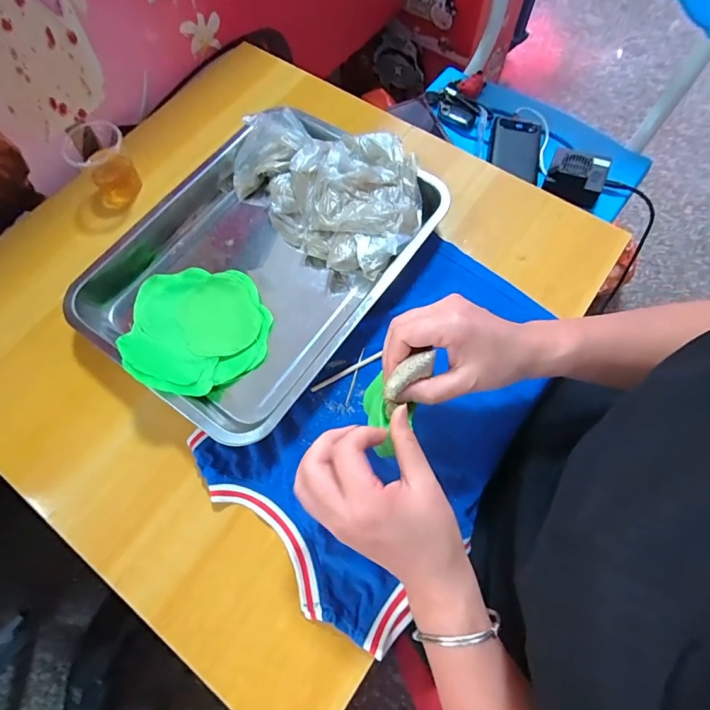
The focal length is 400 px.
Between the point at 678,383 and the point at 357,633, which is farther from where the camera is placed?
the point at 357,633

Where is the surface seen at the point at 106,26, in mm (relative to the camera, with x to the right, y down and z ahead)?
(-314, -414, 510)

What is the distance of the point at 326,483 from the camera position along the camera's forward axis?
0.843 feet

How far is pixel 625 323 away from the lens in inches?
13.20

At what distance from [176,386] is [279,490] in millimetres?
133

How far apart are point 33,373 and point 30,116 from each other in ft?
1.046

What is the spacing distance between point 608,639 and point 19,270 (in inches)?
26.61

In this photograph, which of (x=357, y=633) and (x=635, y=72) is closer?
(x=357, y=633)

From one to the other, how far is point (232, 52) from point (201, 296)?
0.470 meters

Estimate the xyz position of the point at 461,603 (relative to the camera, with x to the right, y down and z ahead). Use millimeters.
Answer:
(66, 153, 250)

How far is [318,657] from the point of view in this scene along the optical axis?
33.6 centimetres

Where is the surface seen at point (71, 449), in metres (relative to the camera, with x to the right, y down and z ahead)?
(-0.279, 0.093, 0.399)

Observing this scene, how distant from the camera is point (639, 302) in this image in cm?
111.6

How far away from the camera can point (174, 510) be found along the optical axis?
0.374 m

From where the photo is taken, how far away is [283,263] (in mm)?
463

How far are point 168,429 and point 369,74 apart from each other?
1077 mm

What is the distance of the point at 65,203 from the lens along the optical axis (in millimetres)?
531

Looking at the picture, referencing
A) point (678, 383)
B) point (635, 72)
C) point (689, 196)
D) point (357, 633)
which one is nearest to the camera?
point (678, 383)

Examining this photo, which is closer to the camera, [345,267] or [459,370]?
[459,370]

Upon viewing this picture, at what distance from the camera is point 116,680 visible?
47.4 cm

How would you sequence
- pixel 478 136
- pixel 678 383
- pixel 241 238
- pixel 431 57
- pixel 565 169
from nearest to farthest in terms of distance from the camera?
pixel 678 383
pixel 241 238
pixel 565 169
pixel 478 136
pixel 431 57

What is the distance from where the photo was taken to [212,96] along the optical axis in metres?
0.591

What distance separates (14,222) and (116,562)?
478 millimetres
